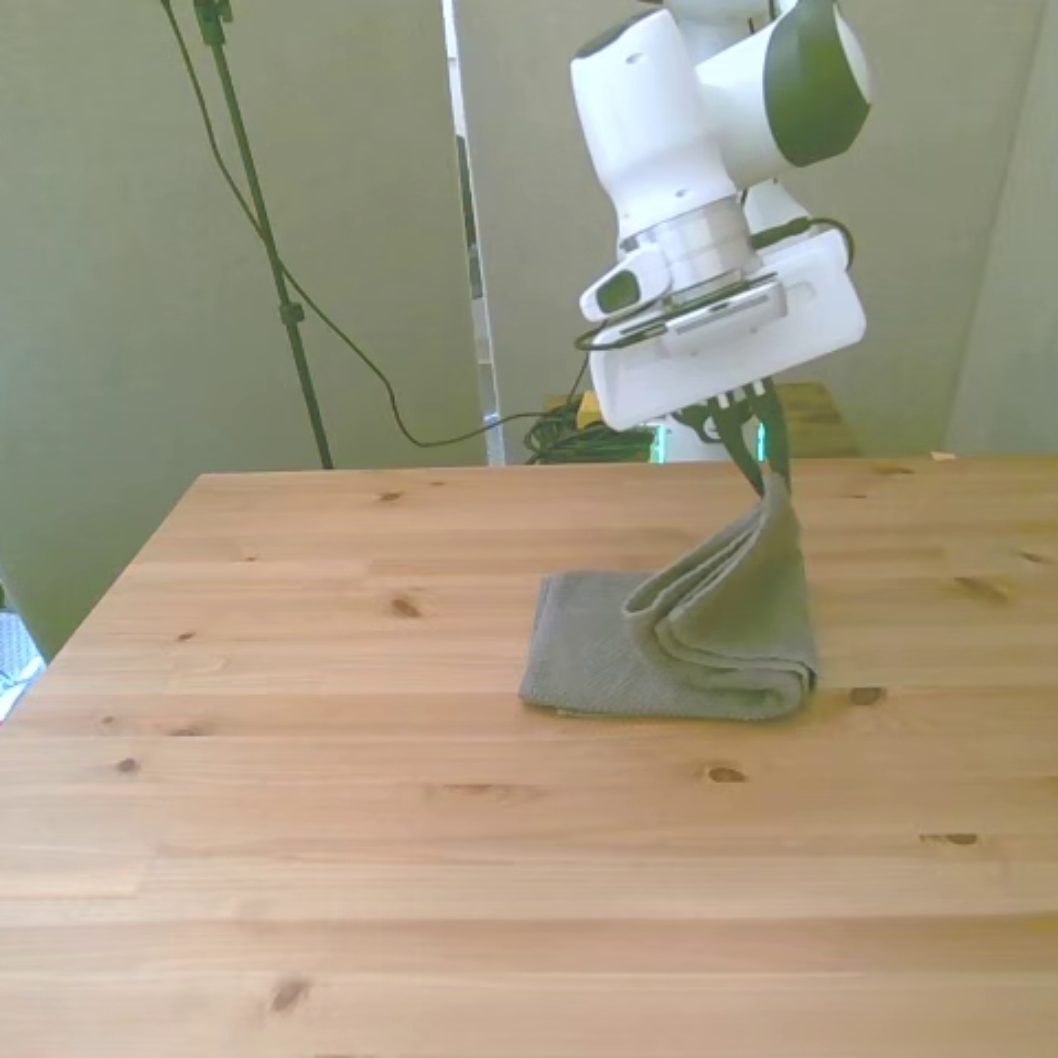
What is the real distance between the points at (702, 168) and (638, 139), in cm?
4.6
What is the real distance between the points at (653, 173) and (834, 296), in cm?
15.2
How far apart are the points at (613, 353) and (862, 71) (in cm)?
25.0
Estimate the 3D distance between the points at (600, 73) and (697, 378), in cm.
20.8
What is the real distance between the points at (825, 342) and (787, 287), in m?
0.05
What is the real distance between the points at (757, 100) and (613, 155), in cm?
11.1
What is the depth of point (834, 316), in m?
0.61
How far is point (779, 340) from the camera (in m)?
0.62
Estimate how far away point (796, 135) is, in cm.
60.0
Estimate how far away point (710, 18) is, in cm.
76.8
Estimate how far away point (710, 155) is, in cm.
57.9
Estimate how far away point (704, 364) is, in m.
0.62
